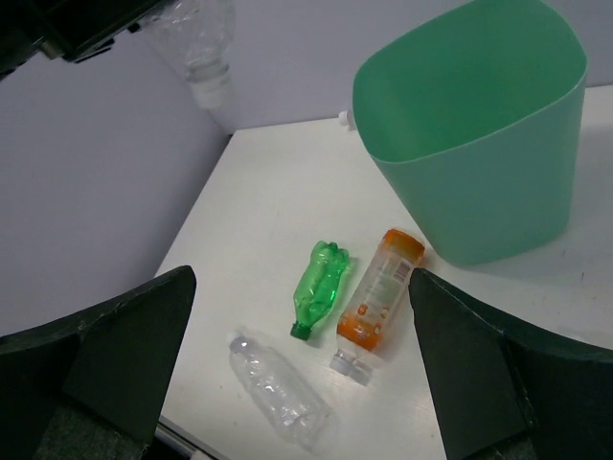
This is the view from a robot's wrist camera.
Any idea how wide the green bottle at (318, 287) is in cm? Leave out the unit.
6.1
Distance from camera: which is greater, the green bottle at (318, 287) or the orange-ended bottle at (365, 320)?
green bottle
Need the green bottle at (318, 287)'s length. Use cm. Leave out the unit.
15.7
